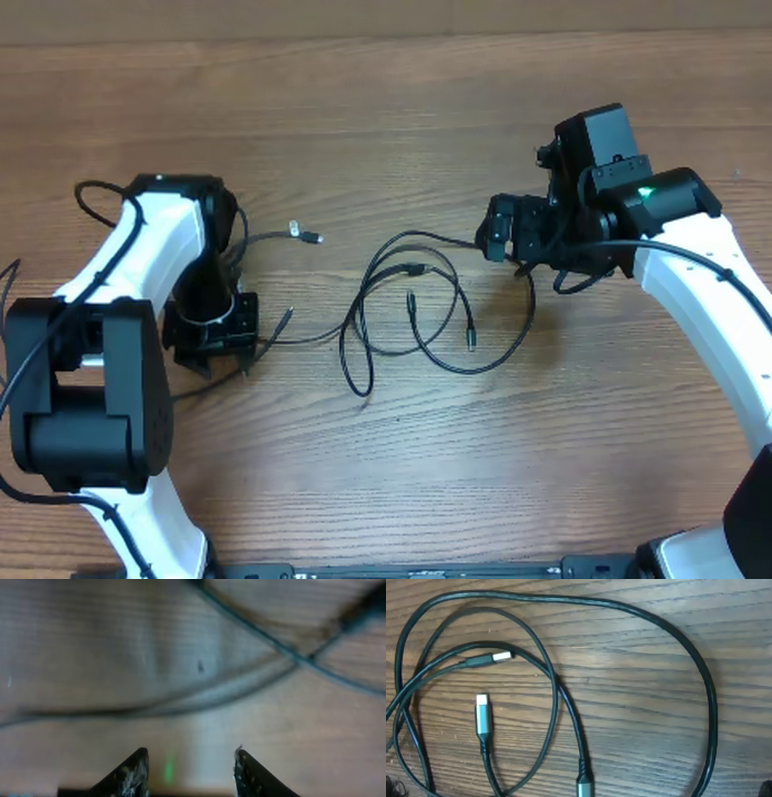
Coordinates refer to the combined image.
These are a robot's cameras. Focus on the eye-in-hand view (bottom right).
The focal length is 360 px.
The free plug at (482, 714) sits 26.2 cm from the camera.
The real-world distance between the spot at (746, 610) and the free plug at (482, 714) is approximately 18.7 cm.
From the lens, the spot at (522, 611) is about 24.3 cm away.
